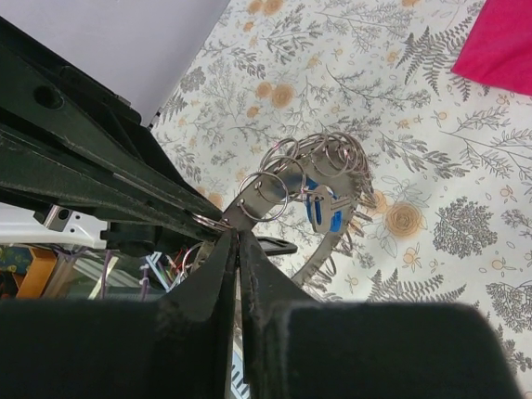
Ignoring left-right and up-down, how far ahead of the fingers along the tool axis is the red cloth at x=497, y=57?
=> 264 millimetres
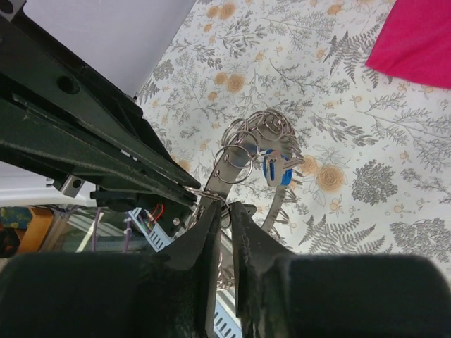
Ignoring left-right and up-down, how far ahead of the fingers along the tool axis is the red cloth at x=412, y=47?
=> 289 millimetres
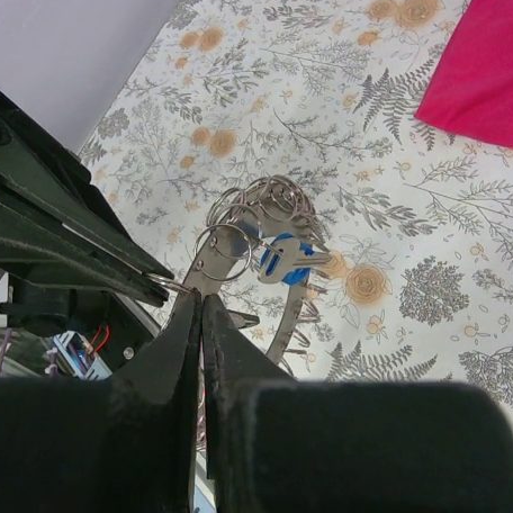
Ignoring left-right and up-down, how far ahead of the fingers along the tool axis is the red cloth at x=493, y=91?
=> 289 millimetres
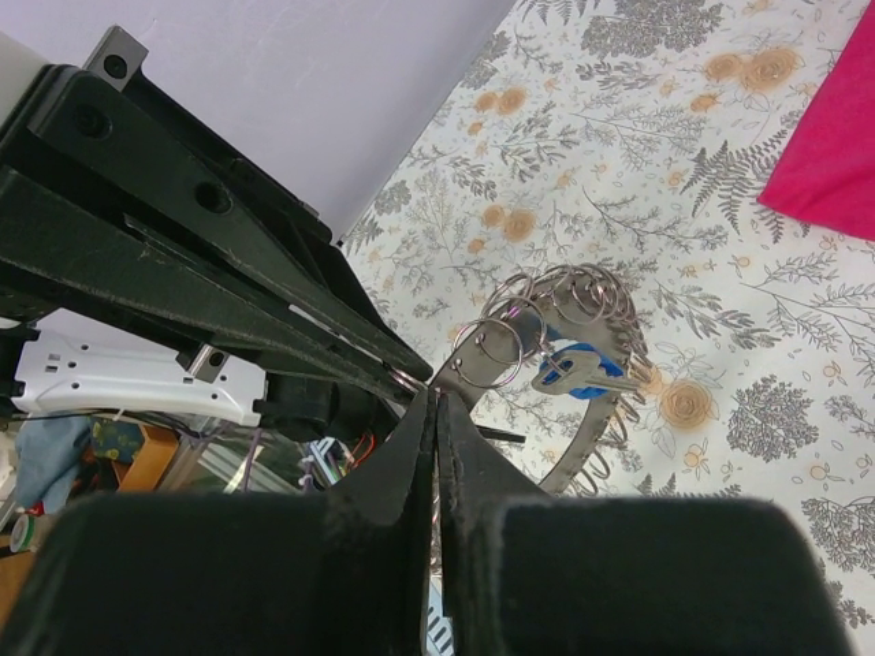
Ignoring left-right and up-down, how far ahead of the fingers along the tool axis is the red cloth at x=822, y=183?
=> 261 millimetres
